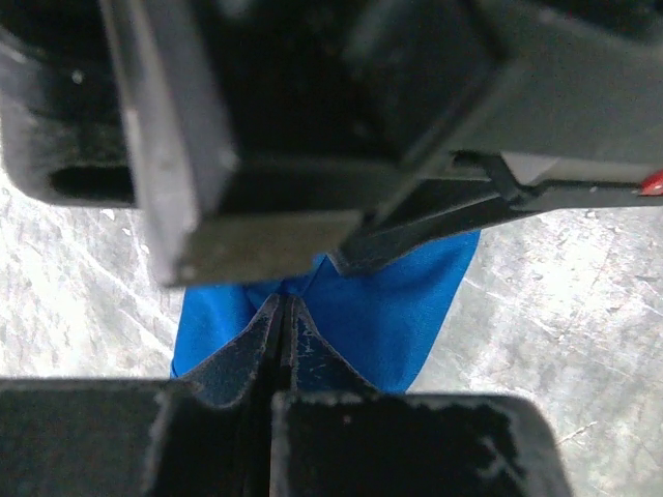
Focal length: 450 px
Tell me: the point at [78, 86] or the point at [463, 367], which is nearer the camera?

The point at [78, 86]

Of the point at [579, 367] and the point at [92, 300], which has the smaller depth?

The point at [579, 367]

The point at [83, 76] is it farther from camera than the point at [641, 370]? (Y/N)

N

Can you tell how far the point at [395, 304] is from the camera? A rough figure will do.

About 15 cm

